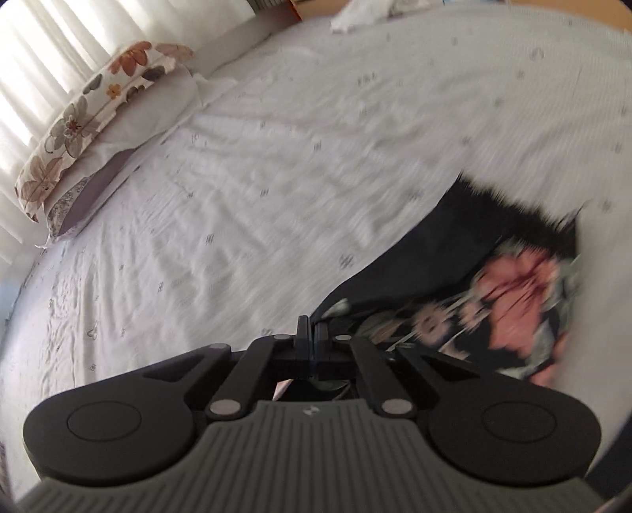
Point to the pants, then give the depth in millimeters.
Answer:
(474, 299), 160 millimeters

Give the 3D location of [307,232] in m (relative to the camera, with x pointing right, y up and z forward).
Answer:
(-0.004, 0.014, 0.257)

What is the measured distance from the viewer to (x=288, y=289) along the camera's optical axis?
22.9 centimetres

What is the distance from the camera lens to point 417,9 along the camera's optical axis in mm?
534

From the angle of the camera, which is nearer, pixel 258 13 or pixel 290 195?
pixel 290 195

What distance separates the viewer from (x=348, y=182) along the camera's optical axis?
273 mm

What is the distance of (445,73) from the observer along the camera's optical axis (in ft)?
1.040

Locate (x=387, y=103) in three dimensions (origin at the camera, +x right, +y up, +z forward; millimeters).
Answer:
(94, 183, 330)

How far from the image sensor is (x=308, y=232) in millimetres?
257

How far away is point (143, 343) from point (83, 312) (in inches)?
9.42

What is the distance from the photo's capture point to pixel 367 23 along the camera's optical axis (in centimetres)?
57.7

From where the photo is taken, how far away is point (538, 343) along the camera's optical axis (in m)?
0.124

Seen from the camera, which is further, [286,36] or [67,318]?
[286,36]

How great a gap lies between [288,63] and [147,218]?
508mm

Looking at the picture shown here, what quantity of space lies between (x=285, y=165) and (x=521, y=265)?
273 mm

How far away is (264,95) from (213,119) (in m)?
0.143

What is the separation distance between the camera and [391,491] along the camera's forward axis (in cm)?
3.3

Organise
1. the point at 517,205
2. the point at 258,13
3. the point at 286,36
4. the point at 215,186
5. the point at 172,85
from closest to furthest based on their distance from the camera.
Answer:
1. the point at 517,205
2. the point at 215,186
3. the point at 172,85
4. the point at 286,36
5. the point at 258,13
